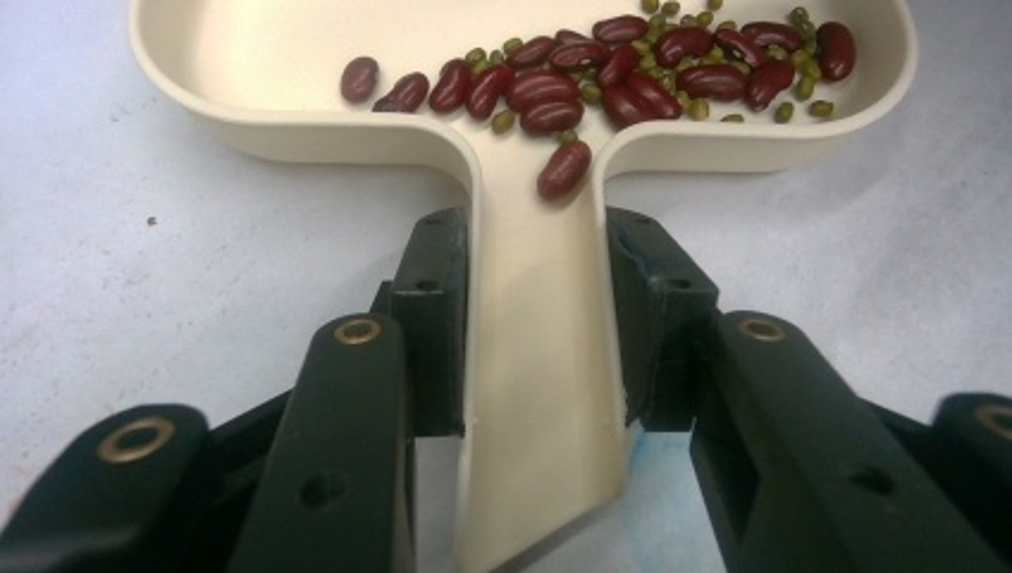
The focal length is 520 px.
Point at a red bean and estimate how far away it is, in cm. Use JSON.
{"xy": [566, 165], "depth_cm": 10.6}
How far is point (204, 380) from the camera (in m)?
0.110
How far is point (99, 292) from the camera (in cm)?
11.5
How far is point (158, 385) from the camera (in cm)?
10.9
